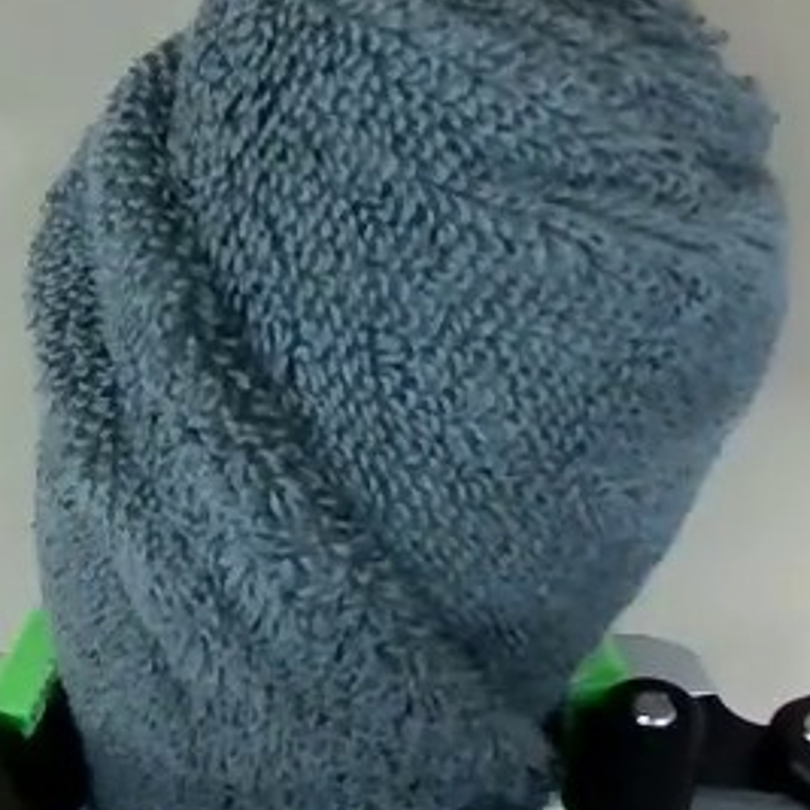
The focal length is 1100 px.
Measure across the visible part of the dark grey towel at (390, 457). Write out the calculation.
Physical size ≈ 6.6 cm
Edges: (29, 277), (640, 582)
Size in the image = sqrt((640 - 29)^2 + (582 - 277)^2) = 683 px
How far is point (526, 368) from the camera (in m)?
0.089
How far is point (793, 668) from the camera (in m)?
0.162
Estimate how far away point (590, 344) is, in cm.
8.8
